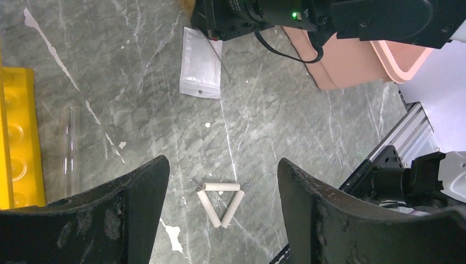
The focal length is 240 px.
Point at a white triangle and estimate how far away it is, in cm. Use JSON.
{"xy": [218, 187], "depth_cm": 31.6}
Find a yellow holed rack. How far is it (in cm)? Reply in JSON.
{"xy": [21, 181], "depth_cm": 22.3}
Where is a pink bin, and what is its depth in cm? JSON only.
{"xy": [358, 62], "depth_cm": 34.1}
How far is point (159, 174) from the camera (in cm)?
12.8
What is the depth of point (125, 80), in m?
0.290
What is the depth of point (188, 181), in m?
0.311
